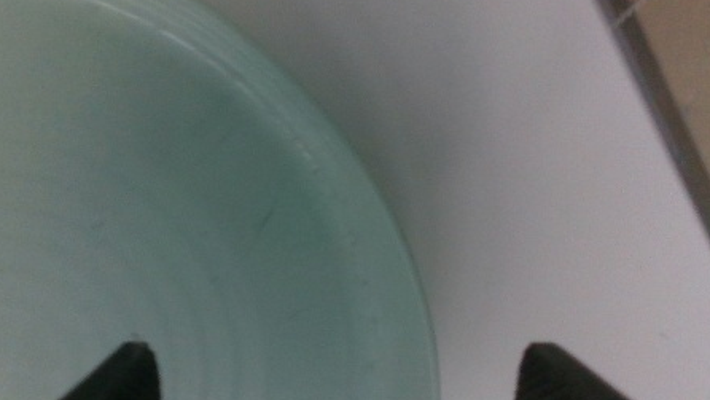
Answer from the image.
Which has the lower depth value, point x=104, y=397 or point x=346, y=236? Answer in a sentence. Between point x=104, y=397 and point x=346, y=236, the one more in the foreground is point x=104, y=397.
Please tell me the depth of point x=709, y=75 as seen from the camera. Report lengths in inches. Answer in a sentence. In camera coordinates, point x=709, y=75 has a depth of 6.8 inches.
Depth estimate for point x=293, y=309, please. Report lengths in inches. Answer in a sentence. In this image, the depth of point x=293, y=309 is roughly 6.7 inches.
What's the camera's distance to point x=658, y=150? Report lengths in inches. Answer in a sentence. The camera depth at point x=658, y=150 is 6.6 inches.
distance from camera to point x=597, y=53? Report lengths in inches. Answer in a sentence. Along the camera's viewing axis, point x=597, y=53 is 6.3 inches out.
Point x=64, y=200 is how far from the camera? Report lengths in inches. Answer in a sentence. Point x=64, y=200 lies at roughly 6.5 inches from the camera.
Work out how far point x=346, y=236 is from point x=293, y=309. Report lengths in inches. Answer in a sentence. Taking depth into account, point x=346, y=236 and point x=293, y=309 are 0.9 inches apart.
